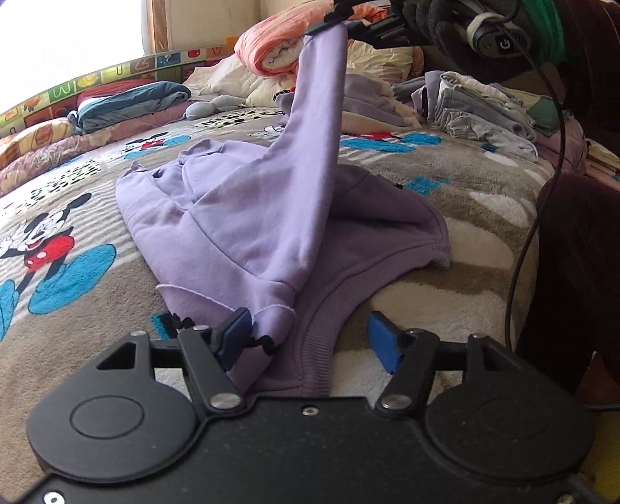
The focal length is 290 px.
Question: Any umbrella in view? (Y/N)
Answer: N

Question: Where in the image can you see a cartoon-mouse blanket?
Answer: [78, 310]

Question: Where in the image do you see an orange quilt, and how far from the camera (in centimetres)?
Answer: [279, 42], 86 cm

